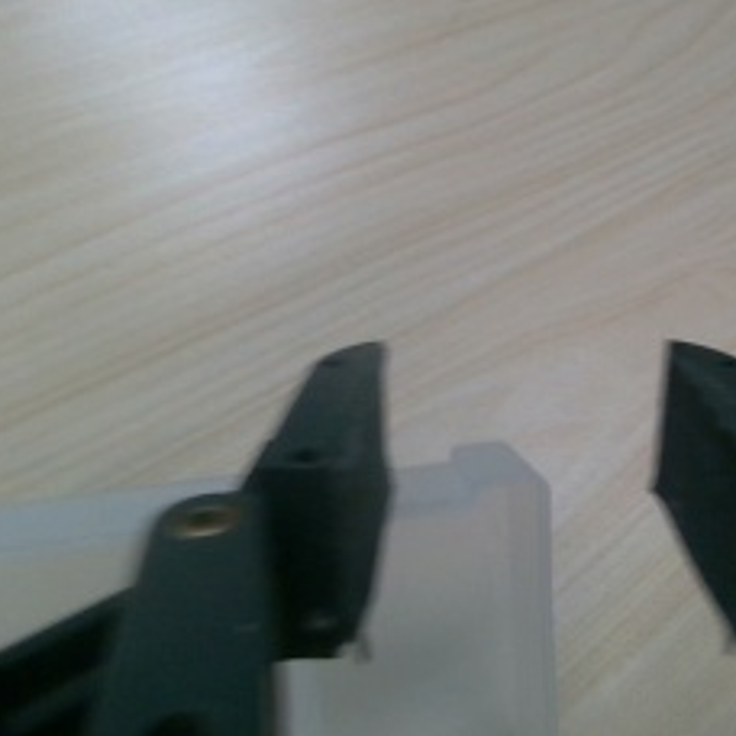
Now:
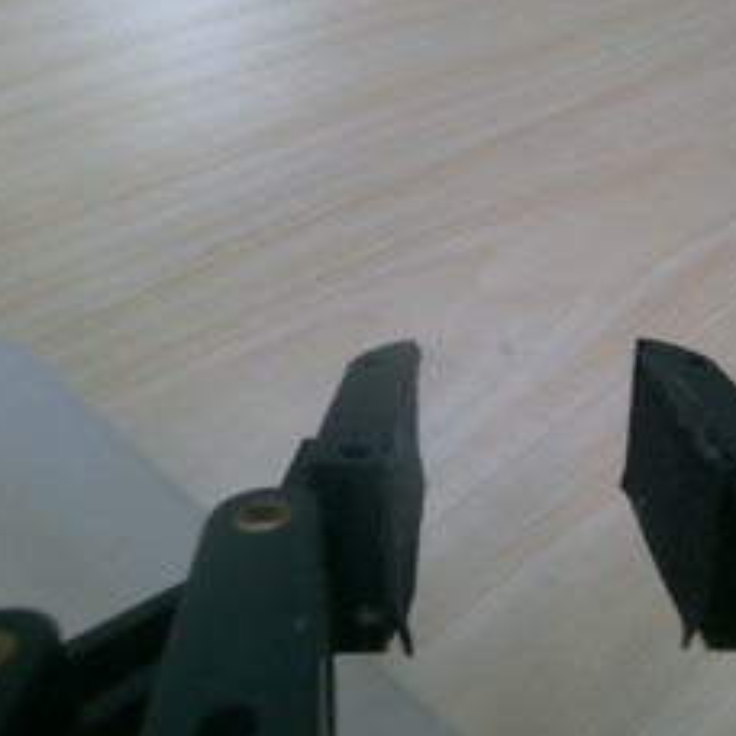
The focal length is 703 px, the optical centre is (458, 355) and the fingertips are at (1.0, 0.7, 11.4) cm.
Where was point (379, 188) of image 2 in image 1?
[392, 335]
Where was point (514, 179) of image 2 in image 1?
[523, 316]
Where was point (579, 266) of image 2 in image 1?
[591, 402]
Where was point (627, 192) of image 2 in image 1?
[636, 320]
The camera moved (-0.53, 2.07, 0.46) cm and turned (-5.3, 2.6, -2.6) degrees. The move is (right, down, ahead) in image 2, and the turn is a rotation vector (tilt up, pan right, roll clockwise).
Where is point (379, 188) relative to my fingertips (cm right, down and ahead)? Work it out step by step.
In image 1: (392, 335)
Lens distortion: small
Corrected for the turn = (392, 335) rotated by (5.3, -2.6, 2.6) degrees = (362, 266)
Parallax in y = 266 - 188 = 78 px
Pixels from centre = 266 - 355 = -89 px
Depth = (focal length × move down - pixels from centre × move ahead) / parallax = (703 × 2.07 - (-89) × 0.46) / 78 = (1455.21 - (-40.94)) / 78 = 1496.15 / 78 = 19.2 cm
Right of the camera = (x - centre x) × depth / focal length = (379 - 458) × 19.2 / 703 = -2.2 cm
Down from the camera = (y - centre y) × depth / focal length = (188 - 355) × 19.2 / 703 = -4.6 cm
From the fingertips = (right, down, depth) - fingertips = (-2.2, -4.6, 19.2) - (1.0, 0.7, 11.4) = (-3.2, -5.3, 7.8) cm
Between the fingers? no
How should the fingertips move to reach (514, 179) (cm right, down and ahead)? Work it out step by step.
In image 1: (523, 316)
Lens distortion: small
Corrected for the turn = (523, 316) rotated by (5.3, -2.6, 2.6) degrees = (495, 253)
Parallax in y = 253 - 179 = 74 px
Pixels from centre = 253 - 355 = -102 px
Depth = (focal length × move down - pixels from centre × move ahead) / parallax = (703 × 2.07 - (-102) × 0.46) / 74 = (1455.21 - (-46.92)) / 74 = 1502.13 / 74 = 20.3 cm
Right of the camera = (x - centre x) × depth / focal length = (514 - 458) × 20.3 / 703 = 1.6 cm
Down from the camera = (y - centre y) × depth / focal length = (179 - 355) × 20.3 / 703 = -5.1 cm
From the fingertips = (right, down, depth) - fingertips = (1.6, -5.1, 20.3) - (1.0, 0.7, 11.4) = (0.6, -5.8, 8.9) cm
Between the fingers? no
